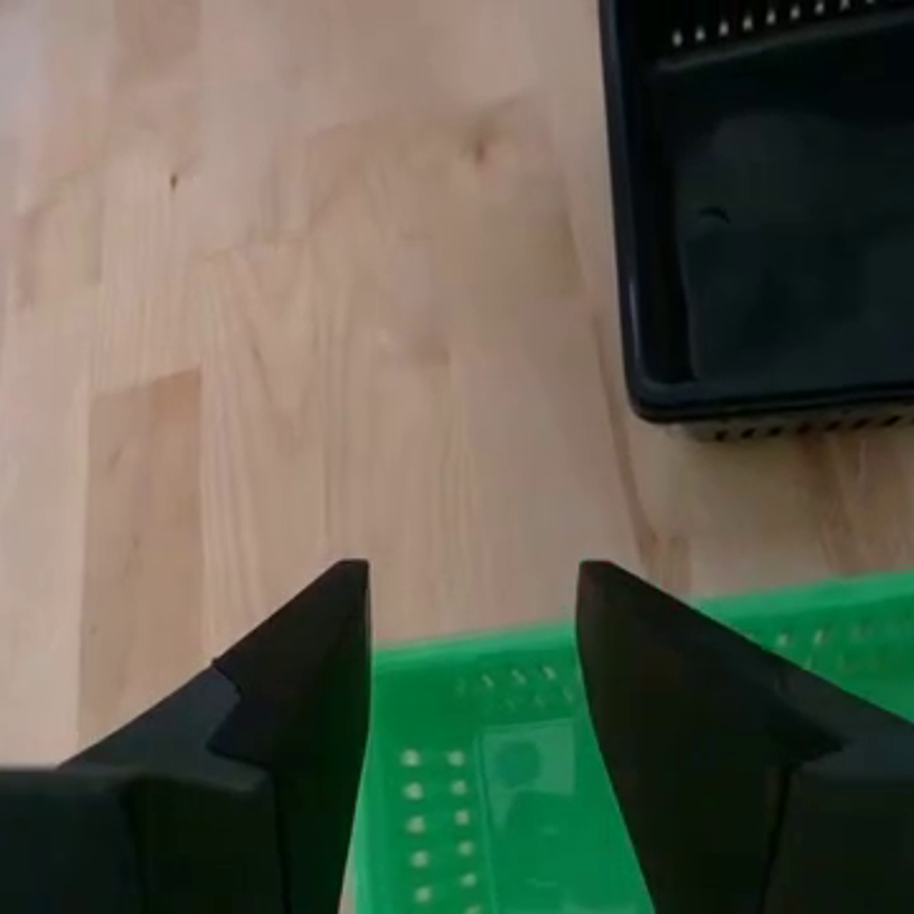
### remaining end effector advance to the black basket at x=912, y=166?
[1] 42.0 cm [2] 25.9 cm [3] 15.9 cm
3

### From the jaws, how far left or right is the black basket?
[1] left 13.9 cm [2] right 13.9 cm
2

### How far is the black basket from the tool's pointing line, up or down, in the wrist camera image?
[1] down 5.6 cm [2] up 5.6 cm
2

